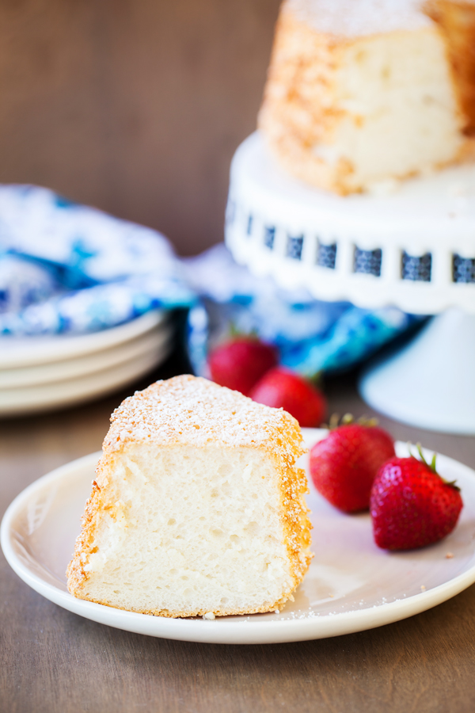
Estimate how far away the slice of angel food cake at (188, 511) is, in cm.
68.6
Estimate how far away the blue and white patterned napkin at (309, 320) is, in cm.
96.9
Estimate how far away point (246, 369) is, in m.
0.925
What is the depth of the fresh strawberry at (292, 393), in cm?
87.5
